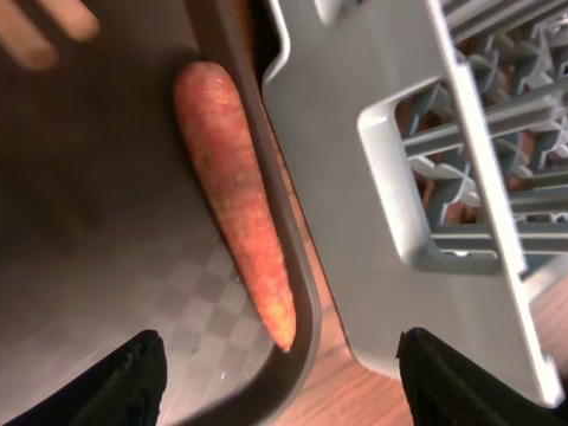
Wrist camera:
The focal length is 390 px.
Estimate the distance from the camera to the point at (363, 140).
[A] 31.4 centimeters
[B] 6.7 centimeters
[C] 14.5 centimeters
[D] 3.1 centimeters
Answer: [C]
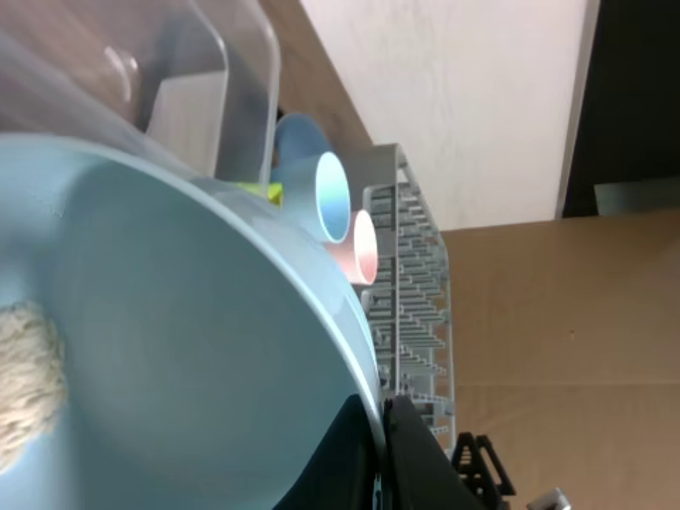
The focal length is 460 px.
Estimate the distance from the camera to the point at (531, 182).
[A] 55.9 centimeters
[B] 95.0 centimeters
Answer: [B]
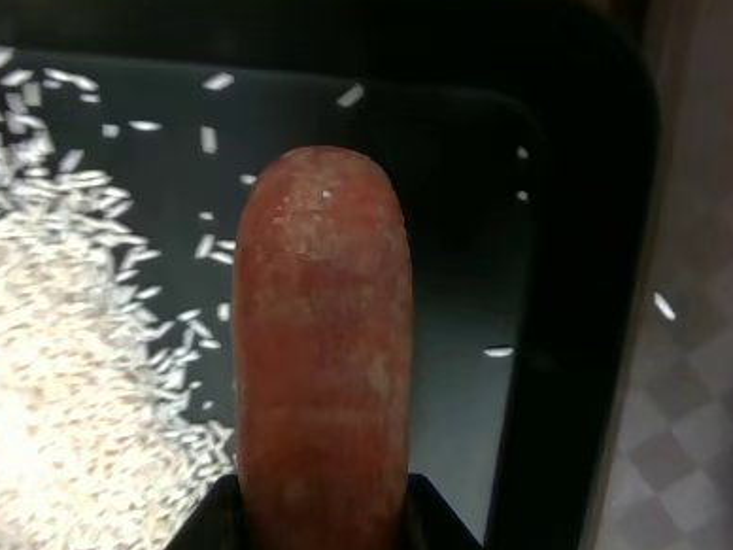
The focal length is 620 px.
Estimate the distance from the camera to the point at (511, 110).
[A] 20.8 centimeters
[B] 14.8 centimeters
Answer: [B]
